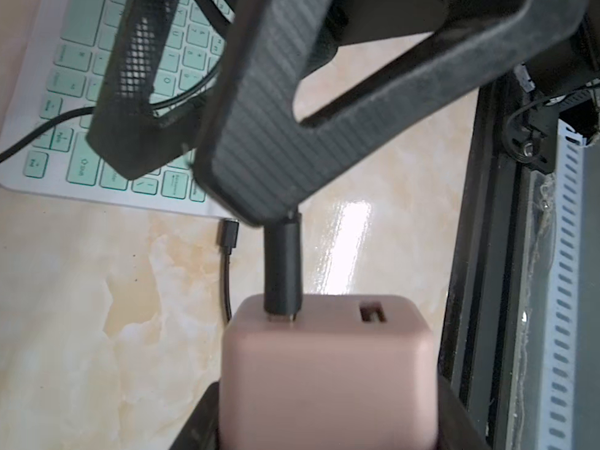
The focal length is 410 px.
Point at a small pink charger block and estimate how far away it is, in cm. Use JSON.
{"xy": [329, 381], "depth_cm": 7.1}
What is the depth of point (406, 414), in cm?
7.1
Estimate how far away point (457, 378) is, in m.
0.31
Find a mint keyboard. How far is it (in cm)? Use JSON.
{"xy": [59, 167], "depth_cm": 23.6}
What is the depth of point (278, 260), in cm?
7.8
